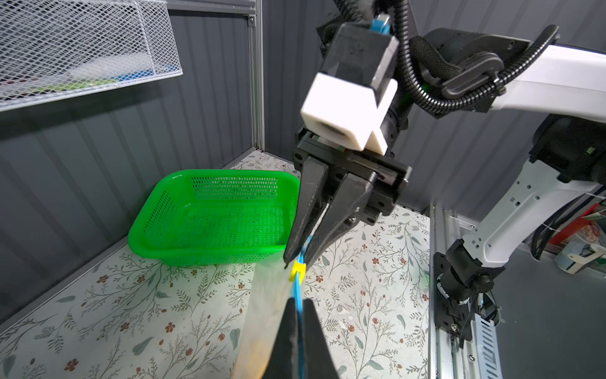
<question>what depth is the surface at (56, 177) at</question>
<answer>38.7 cm</answer>
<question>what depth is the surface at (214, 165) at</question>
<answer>75.9 cm</answer>
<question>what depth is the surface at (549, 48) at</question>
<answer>18.6 cm</answer>
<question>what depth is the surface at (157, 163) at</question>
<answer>55.7 cm</answer>
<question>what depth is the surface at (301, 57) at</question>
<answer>69.4 cm</answer>
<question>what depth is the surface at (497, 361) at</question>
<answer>42.2 cm</answer>
